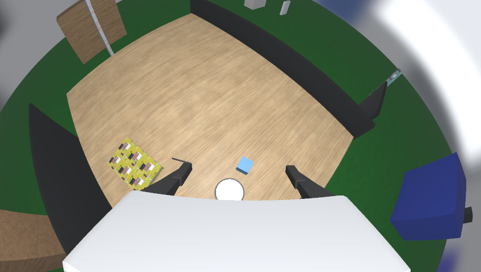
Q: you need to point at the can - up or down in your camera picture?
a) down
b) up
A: a
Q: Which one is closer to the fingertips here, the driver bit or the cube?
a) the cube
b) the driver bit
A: a
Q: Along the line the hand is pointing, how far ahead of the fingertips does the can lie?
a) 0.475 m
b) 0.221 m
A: b
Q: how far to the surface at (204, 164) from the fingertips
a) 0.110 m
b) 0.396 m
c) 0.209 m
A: b
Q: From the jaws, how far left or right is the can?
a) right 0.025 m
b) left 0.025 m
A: b
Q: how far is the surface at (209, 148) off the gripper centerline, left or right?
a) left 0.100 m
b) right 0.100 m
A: a
